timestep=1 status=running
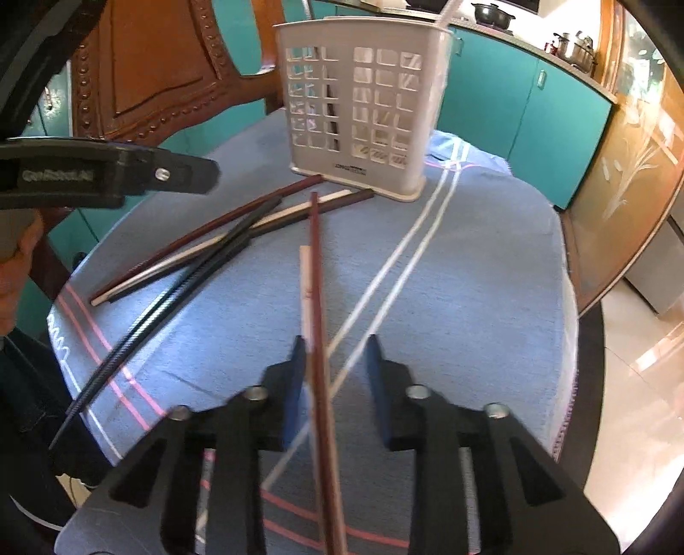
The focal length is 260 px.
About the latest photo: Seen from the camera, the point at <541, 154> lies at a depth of 93cm.
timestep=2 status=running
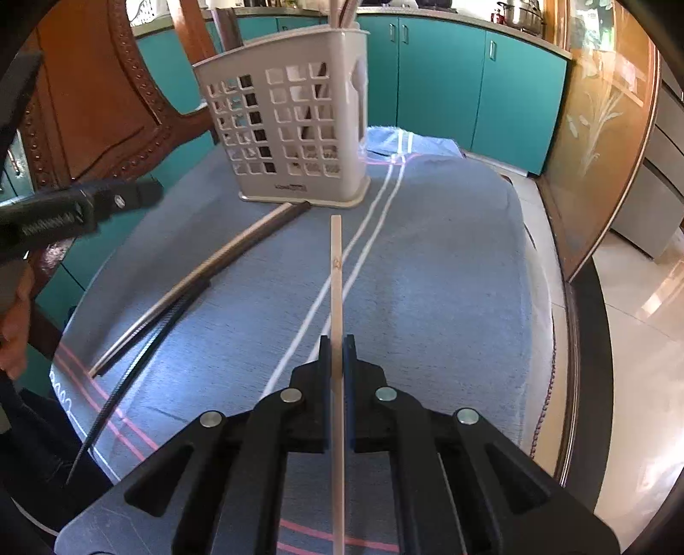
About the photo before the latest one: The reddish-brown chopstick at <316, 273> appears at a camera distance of 16cm.
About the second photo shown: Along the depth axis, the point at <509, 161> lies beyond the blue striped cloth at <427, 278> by 94cm.
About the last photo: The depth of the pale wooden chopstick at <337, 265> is 16cm.
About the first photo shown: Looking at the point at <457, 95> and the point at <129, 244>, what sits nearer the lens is the point at <129, 244>.
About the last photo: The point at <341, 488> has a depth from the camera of 9cm.
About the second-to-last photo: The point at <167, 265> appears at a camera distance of 17cm.
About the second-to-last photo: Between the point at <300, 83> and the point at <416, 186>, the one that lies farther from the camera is the point at <416, 186>.
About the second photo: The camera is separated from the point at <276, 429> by 6cm.
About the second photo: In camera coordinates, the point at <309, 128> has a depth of 18cm.
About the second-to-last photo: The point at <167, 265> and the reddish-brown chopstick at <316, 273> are 11cm apart.
